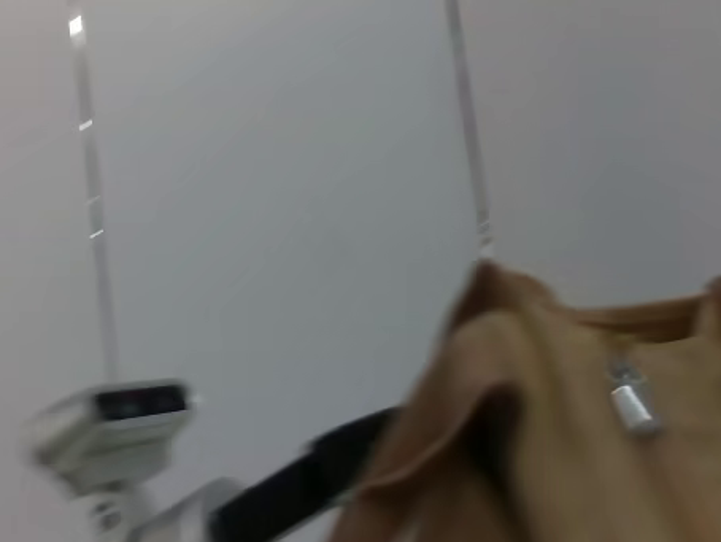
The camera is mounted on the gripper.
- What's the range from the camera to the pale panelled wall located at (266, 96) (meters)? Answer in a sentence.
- The pale panelled wall located at (266, 96) sits about 0.977 metres away.
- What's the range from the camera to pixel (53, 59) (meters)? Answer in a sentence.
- Pixel (53, 59) sits about 0.913 metres away.
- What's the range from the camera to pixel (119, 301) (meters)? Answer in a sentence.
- Pixel (119, 301) sits about 0.889 metres away.
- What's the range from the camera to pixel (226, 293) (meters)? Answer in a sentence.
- Pixel (226, 293) sits about 0.922 metres away.
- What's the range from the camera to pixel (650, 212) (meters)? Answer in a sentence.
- Pixel (650, 212) sits about 0.816 metres away.
